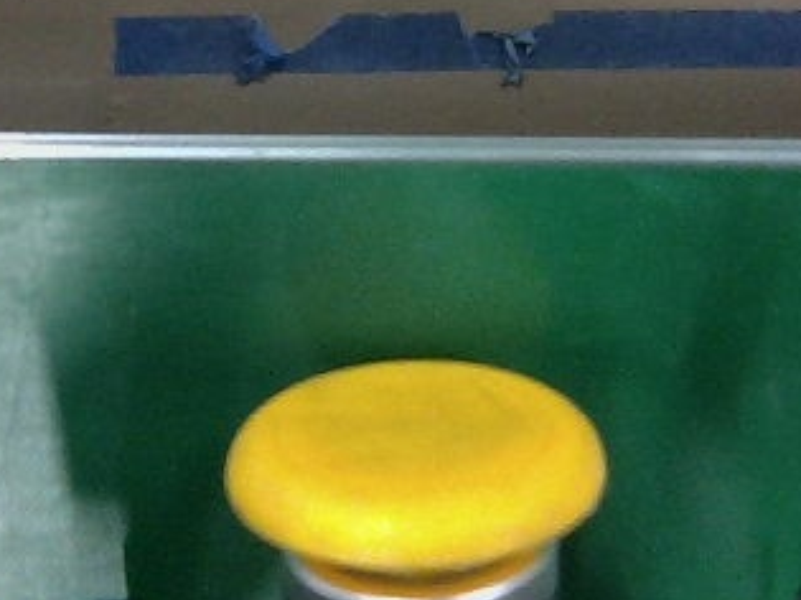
Need depth of the yellow button at x=413, y=471 from the camera.
Options: 218 mm | 115 mm
115 mm
Does the yellow button at x=413, y=471 fit in 90 mm of space side to side?
Options: No | Yes
Yes
